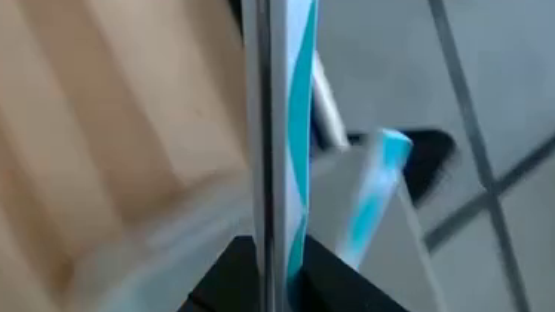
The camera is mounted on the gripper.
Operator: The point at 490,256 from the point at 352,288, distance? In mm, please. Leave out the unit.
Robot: 2015
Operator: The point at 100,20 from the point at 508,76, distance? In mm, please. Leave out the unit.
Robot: 2021
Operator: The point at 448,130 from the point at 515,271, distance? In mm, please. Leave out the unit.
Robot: 681
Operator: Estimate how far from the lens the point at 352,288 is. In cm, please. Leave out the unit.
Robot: 7.8
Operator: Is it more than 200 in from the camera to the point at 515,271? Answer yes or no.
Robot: no
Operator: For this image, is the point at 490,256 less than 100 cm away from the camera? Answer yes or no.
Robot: no
